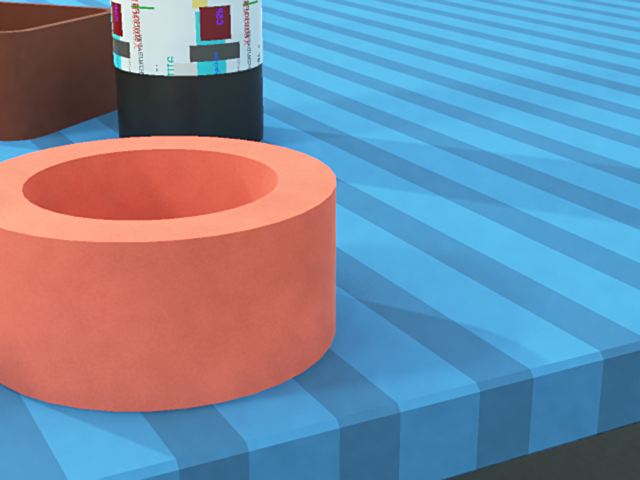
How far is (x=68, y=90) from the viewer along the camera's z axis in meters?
0.60

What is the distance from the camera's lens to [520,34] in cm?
91.2

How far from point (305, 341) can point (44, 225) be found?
0.08m

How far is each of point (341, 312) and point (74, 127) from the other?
29.4cm

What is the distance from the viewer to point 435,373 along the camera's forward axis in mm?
317

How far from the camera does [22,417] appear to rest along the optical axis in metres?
0.29

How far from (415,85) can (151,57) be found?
0.753 feet

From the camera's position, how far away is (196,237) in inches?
11.07

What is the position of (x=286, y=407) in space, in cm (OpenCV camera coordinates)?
(-0.9, 4.5, 29.8)

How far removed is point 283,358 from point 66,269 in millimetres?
66

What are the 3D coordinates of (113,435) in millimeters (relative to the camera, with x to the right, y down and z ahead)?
(-53, 50, 283)

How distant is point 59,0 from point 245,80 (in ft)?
2.10

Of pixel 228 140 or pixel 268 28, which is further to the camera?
pixel 268 28

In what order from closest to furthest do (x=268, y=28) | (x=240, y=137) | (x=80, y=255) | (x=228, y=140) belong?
(x=80, y=255) < (x=228, y=140) < (x=240, y=137) < (x=268, y=28)

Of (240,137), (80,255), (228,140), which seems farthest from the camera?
(240,137)

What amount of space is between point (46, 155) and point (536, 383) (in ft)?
0.56

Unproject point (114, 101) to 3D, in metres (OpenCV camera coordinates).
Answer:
(-0.120, -0.081, 0.639)

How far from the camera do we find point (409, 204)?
1.541ft

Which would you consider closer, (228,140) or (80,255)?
(80,255)

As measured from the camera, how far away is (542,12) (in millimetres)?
1038

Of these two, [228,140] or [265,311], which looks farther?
[228,140]

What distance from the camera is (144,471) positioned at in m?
0.27

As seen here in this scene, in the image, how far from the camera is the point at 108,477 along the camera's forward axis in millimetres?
265
